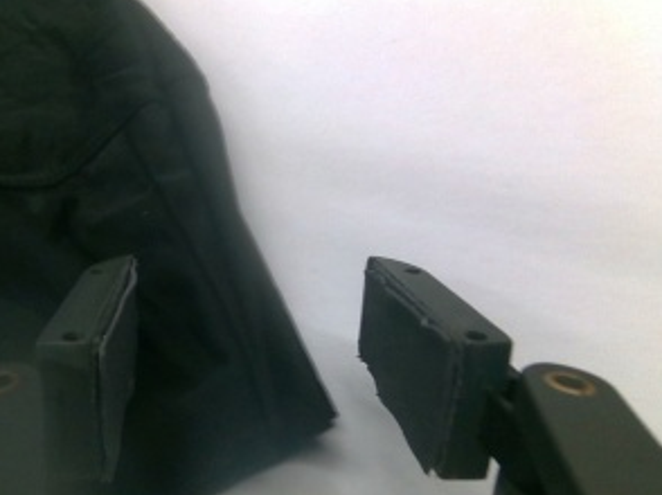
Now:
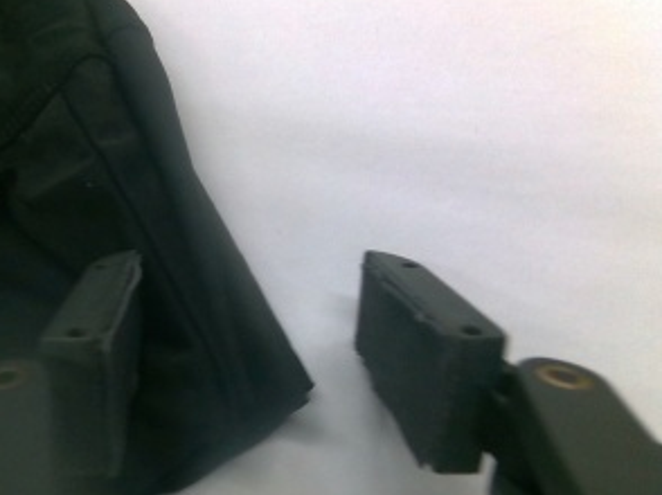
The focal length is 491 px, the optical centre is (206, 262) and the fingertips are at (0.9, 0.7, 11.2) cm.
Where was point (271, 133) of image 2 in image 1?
[313, 174]
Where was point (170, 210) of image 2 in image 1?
[215, 242]
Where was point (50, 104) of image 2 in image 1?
[113, 141]
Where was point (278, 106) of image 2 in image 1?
[320, 148]
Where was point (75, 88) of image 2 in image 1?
[136, 129]
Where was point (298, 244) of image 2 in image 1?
[333, 282]
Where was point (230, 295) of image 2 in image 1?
[267, 327]
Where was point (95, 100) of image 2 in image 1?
[154, 139]
